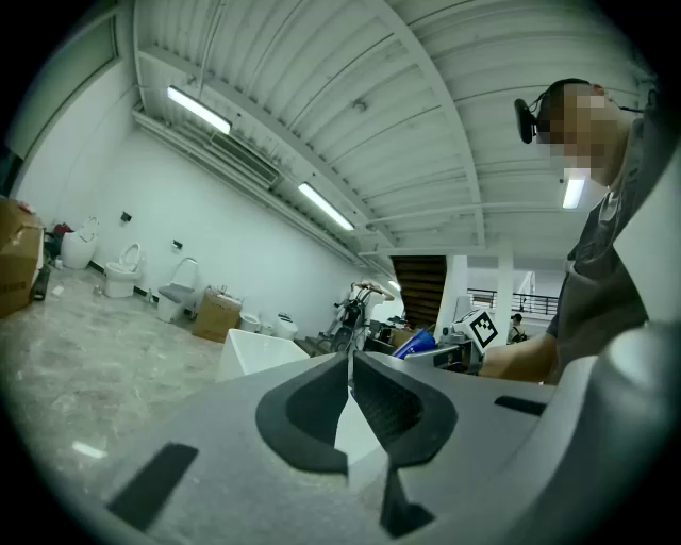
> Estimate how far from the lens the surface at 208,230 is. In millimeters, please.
I'd say 2393 millimeters.
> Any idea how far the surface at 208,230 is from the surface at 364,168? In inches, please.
About 113.8 inches apart.
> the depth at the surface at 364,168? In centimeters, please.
The depth is 198.2 centimeters.
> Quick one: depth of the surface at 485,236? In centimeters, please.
215.2 centimeters from the camera.
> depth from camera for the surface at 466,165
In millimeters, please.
It's roughly 1222 millimeters from the lens.
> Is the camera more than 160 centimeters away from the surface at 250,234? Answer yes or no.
Yes.
